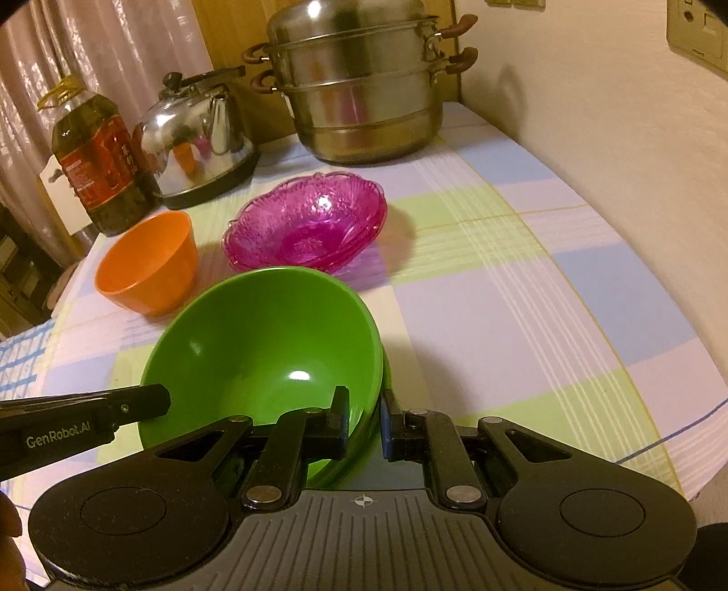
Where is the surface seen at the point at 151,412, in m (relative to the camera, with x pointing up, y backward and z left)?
(-0.050, -0.148, 0.110)

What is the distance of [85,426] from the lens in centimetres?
9.1

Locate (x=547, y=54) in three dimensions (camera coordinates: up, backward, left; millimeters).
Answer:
(368, -319, -260)

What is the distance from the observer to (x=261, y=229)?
1.282 ft

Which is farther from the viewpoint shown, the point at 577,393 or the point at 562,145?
the point at 562,145

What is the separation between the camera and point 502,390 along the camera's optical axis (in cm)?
24.6

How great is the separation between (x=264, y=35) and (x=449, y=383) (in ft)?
2.235

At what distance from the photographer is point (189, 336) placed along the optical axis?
187 millimetres

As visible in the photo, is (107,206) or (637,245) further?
(107,206)

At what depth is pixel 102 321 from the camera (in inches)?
15.44

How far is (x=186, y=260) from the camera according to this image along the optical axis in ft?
1.158

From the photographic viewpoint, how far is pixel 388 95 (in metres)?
0.404

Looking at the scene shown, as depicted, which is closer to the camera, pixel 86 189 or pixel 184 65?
pixel 86 189

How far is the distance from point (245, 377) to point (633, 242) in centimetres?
43.4

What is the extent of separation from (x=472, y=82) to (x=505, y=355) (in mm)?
611

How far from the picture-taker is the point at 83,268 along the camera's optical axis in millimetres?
503

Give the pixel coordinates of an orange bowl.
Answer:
[150,263]

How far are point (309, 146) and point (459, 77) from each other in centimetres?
40.3

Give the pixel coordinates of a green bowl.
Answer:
[269, 345]
